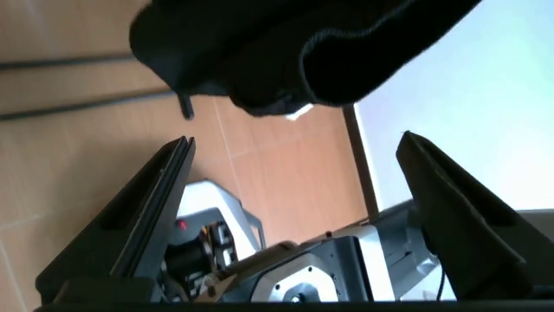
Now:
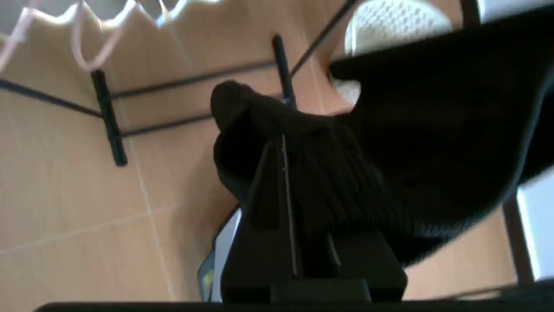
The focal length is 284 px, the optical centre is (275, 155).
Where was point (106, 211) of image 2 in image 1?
out of view
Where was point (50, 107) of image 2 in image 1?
out of view
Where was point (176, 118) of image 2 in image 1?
[38, 107]
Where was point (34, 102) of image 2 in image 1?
out of view
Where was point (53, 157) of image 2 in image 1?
out of view
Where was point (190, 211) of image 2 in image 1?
[62, 221]
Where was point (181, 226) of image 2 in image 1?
[48, 241]
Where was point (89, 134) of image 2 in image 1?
out of view
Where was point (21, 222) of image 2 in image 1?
out of view
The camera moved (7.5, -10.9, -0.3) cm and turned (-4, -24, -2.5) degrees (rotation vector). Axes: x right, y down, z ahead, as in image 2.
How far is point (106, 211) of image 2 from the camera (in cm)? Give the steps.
Same point in image 1: out of view, so can't triangulate
Depth ≈ 114.8 cm
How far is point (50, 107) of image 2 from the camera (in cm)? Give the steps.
Same point in image 1: out of view, so can't triangulate
Depth ≈ 111.9 cm
